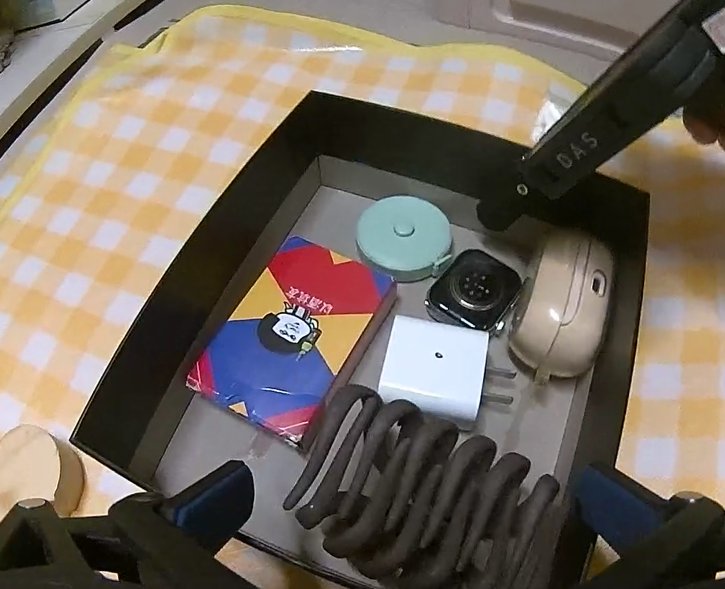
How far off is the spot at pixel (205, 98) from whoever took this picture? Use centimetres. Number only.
33.4
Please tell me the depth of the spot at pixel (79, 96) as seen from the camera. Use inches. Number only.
12.9
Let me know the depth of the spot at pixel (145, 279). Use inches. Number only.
10.5
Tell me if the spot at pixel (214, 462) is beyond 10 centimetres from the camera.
Yes
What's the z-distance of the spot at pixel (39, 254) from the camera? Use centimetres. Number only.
27.2
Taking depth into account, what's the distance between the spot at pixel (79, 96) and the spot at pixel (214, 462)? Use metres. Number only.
0.292
